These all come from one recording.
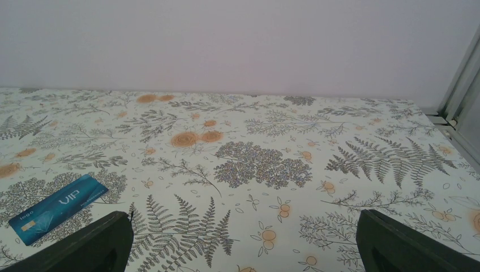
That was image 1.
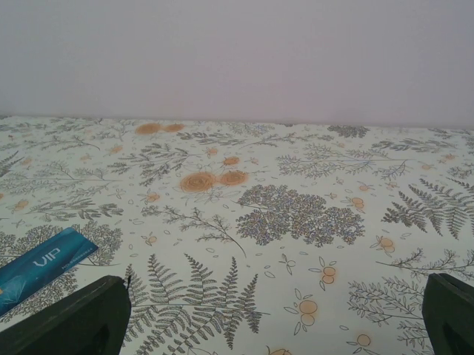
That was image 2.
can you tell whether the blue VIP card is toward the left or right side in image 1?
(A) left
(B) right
(A)
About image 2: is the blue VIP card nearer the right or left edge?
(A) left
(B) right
(A)
